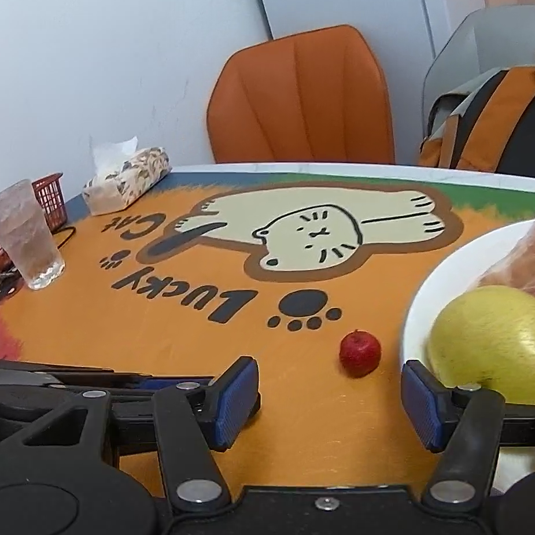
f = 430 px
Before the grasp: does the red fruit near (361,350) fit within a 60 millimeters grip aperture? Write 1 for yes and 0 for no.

1

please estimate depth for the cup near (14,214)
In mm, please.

~404 millimeters

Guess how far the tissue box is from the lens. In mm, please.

~590 millimeters

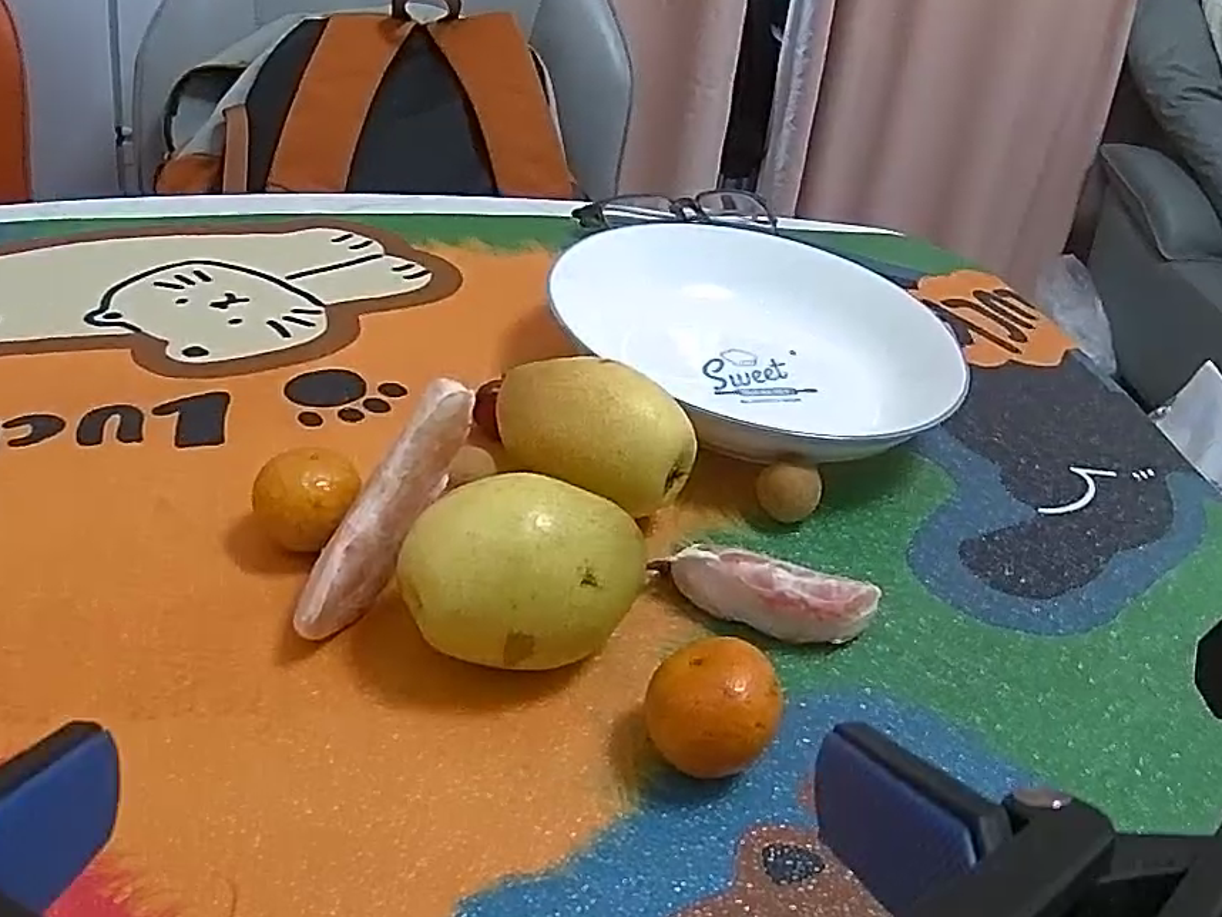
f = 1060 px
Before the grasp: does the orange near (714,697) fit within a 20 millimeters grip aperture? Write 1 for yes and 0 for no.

0

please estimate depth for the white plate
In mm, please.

~526 millimeters

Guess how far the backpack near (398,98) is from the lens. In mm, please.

~870 millimeters

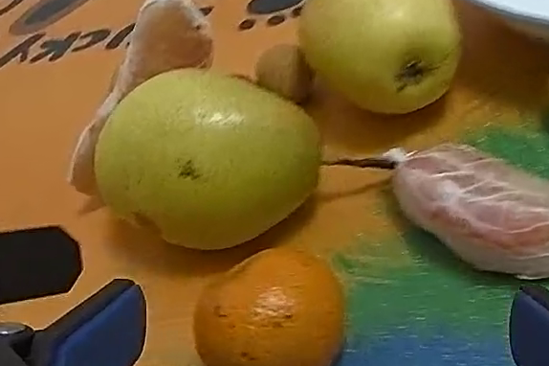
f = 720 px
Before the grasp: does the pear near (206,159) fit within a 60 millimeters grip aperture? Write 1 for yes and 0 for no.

0

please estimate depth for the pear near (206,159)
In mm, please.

~221 millimeters

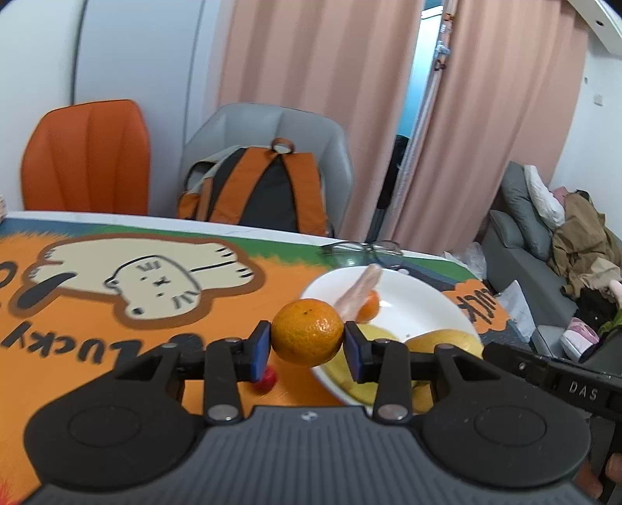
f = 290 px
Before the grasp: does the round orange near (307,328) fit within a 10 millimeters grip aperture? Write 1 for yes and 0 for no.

0

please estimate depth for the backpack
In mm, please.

~656 millimeters

